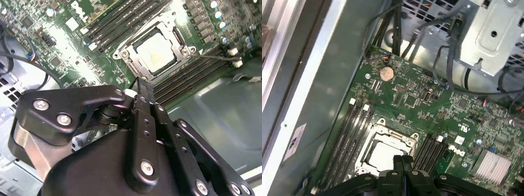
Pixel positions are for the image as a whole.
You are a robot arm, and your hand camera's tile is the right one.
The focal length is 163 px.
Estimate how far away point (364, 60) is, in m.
0.236
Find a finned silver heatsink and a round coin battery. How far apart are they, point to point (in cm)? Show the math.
Finned silver heatsink: at (493, 167), depth ≈ 25.1 cm
Round coin battery: at (385, 73), depth ≈ 23.3 cm
Gap across the image ≈ 22.1 cm
Depth gap = 25.1 - 23.3 = 1.8 cm
Distance = √(gap across the image² + depth gap²) = √(22.1² + 1.8²) = 22.2 cm
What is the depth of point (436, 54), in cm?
25.2
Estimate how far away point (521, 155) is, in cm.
26.1
